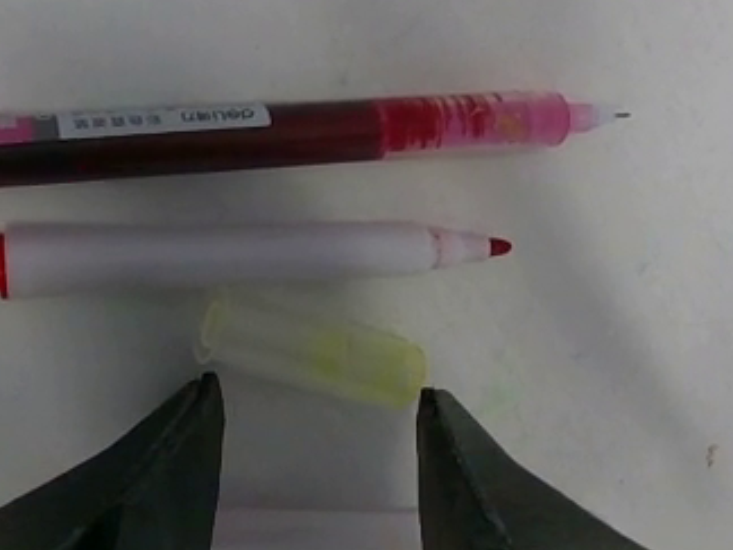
Compared with the jaws, the dark red pen near column 222, row 141 is off to the left.
The gripper's remaining advance to be level with the dark red pen near column 222, row 141 is 0.8 in.
